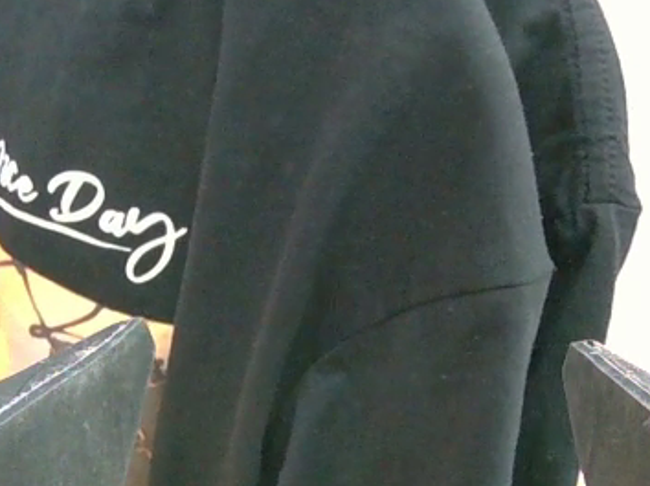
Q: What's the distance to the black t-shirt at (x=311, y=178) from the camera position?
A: 20.5 centimetres.
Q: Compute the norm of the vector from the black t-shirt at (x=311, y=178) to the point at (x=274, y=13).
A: 4.6 centimetres.
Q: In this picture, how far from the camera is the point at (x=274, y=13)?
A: 19.9 centimetres.
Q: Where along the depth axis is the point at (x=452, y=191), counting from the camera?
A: 18.0 centimetres.
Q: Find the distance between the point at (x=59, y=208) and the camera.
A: 28.6 centimetres.
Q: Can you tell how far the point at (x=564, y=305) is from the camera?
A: 20.8 centimetres.
